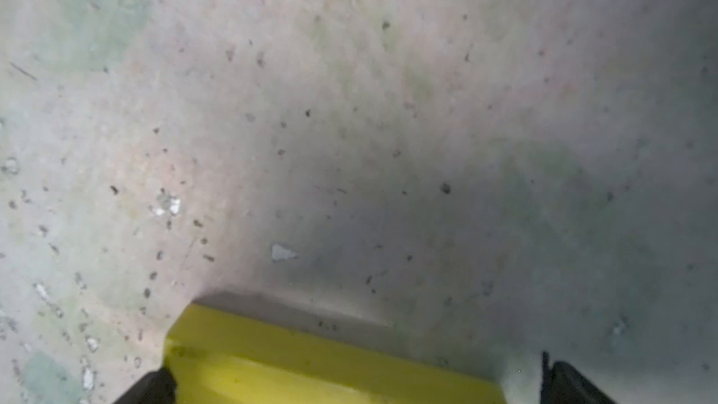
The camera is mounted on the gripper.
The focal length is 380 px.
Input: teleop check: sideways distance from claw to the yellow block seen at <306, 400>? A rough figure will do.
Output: left: 1 cm
